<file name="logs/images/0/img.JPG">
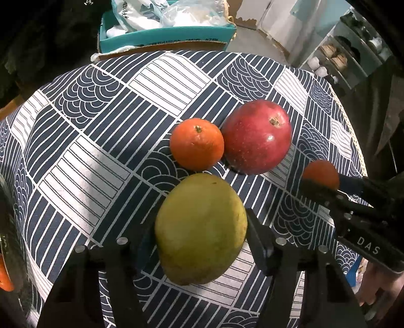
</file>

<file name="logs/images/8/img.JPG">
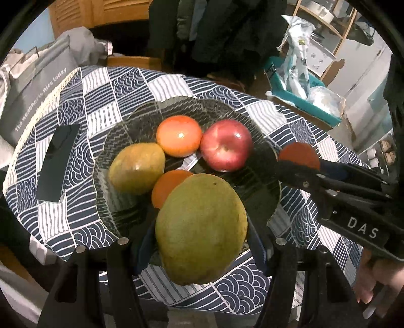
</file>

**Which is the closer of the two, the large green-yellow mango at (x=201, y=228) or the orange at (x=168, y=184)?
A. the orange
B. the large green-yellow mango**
B

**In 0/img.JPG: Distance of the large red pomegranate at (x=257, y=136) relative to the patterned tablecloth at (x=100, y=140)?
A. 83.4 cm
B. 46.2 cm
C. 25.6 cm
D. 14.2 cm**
D

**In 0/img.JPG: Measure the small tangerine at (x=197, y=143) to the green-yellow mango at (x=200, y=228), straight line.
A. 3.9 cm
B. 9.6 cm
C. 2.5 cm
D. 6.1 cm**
D

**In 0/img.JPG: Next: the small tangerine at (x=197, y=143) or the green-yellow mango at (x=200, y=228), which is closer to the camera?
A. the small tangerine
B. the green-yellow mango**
B

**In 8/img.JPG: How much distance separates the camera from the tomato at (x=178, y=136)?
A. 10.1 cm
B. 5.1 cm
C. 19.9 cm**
C

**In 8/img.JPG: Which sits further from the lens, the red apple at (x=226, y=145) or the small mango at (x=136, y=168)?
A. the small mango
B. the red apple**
B

